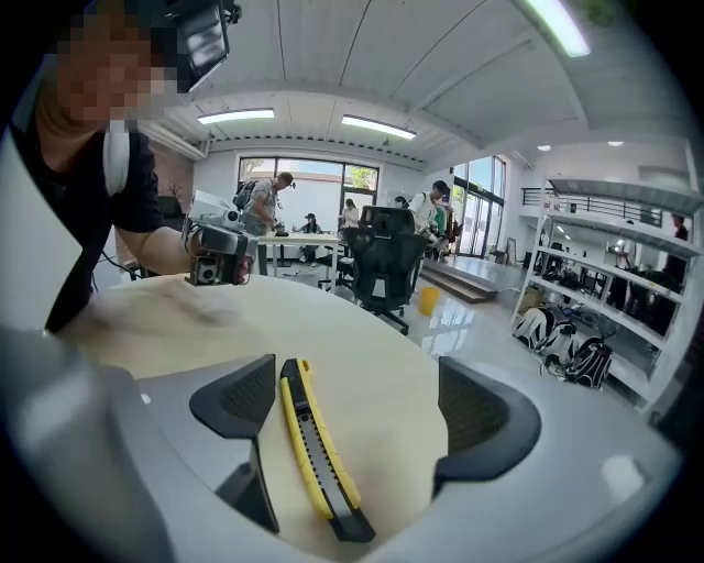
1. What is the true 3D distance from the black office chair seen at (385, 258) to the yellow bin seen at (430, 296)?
3.5 feet
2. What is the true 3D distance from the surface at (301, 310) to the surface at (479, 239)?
21.9 feet
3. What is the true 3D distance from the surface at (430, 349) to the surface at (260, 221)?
7.5 feet
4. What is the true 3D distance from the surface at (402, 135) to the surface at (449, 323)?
9.3 feet
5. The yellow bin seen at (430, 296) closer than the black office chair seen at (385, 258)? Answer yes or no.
no
